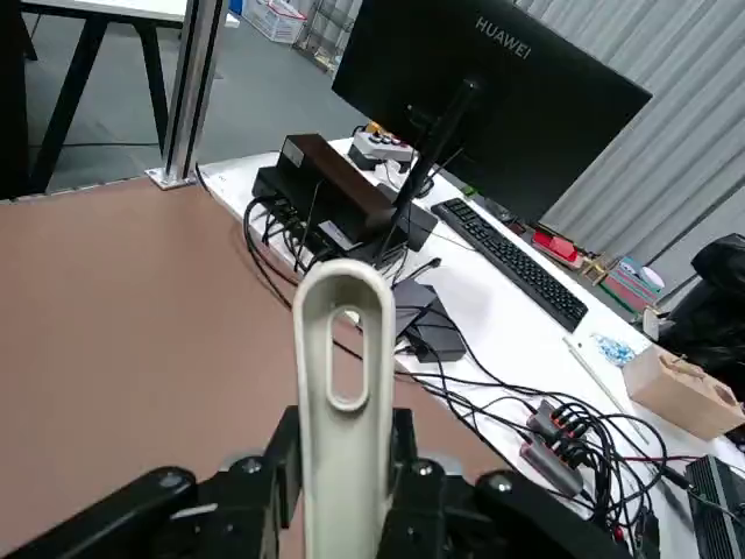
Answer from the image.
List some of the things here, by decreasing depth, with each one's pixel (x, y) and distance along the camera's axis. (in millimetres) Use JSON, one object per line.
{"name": "black keyboard", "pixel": [516, 264], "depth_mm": 1076}
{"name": "wooden box", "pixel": [679, 391], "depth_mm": 885}
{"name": "black computer monitor", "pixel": [516, 111], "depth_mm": 832}
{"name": "black power adapter", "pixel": [432, 339], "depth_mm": 742}

